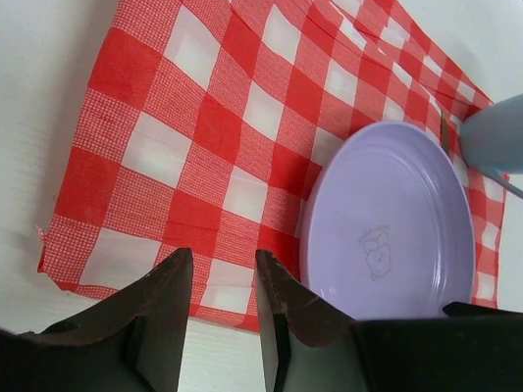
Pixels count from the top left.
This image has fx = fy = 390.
Is the light blue mug at column 508, row 137 on the right-hand or left-hand side of the red-and-white checkered cloth at column 232, row 82 in this picture?
Answer: right
moving the gripper 4 cm forward: do the fingertips end up past the pale lilac plate at column 389, row 240? Answer yes or no.
Answer: no
Suppose the pale lilac plate at column 389, row 240 doesn't move. Would the gripper need to move left to come in line with it? Answer yes or no.
Answer: no
Going by the picture alone, is the light blue mug at column 508, row 137 up or down from the pale lilac plate at column 389, row 240? One word.
Answer: up
The red-and-white checkered cloth at column 232, row 82 stays put; to reach it, must the light blue mug at column 508, row 137 move farther from the camera or closer to it?
Answer: closer
